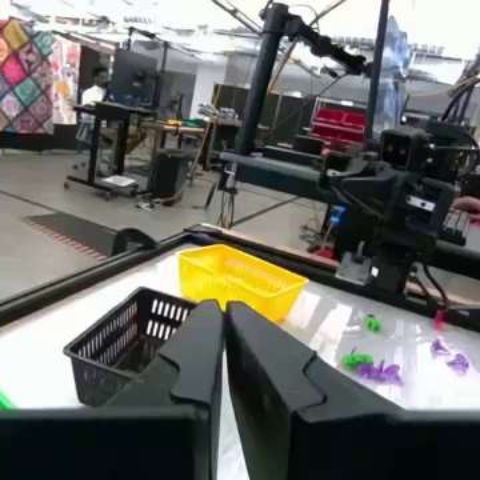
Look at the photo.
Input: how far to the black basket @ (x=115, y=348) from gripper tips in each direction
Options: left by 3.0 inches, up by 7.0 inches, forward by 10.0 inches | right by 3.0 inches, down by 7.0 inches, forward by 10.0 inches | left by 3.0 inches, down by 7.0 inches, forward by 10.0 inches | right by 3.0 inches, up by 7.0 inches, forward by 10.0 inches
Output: left by 3.0 inches, down by 7.0 inches, forward by 10.0 inches
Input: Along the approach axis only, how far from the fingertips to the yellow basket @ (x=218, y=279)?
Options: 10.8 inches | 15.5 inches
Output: 15.5 inches
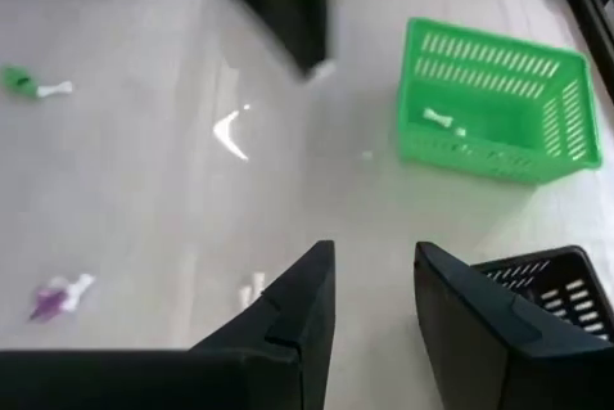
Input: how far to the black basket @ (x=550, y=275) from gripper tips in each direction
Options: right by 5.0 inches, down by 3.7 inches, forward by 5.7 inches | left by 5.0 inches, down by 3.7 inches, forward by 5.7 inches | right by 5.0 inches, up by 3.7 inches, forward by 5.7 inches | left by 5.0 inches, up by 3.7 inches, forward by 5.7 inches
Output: right by 5.0 inches, down by 3.7 inches, forward by 5.7 inches
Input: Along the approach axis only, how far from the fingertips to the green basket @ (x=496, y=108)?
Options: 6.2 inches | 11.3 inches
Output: 11.3 inches
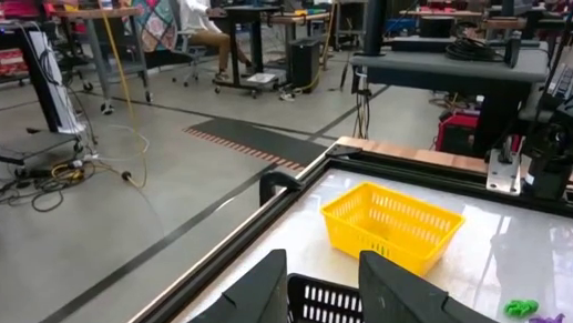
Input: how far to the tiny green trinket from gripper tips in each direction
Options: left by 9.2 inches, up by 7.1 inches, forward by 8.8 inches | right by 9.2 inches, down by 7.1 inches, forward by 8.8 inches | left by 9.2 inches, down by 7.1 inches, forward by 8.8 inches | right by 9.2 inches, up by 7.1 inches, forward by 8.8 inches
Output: right by 9.2 inches, down by 7.1 inches, forward by 8.8 inches
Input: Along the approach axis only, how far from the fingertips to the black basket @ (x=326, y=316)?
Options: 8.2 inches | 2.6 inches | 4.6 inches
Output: 8.2 inches
